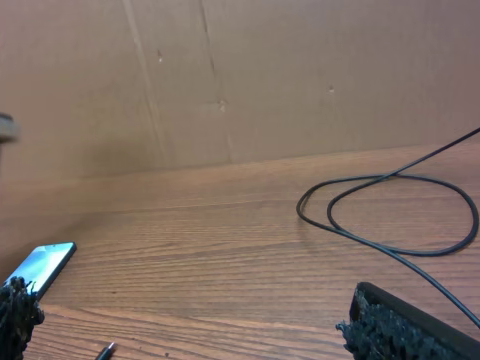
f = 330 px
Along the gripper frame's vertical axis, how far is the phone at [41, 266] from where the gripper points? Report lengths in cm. down 23.2 cm
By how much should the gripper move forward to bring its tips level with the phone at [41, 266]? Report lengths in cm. approx. 29.2 cm
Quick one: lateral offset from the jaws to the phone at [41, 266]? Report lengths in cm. left 22.0 cm
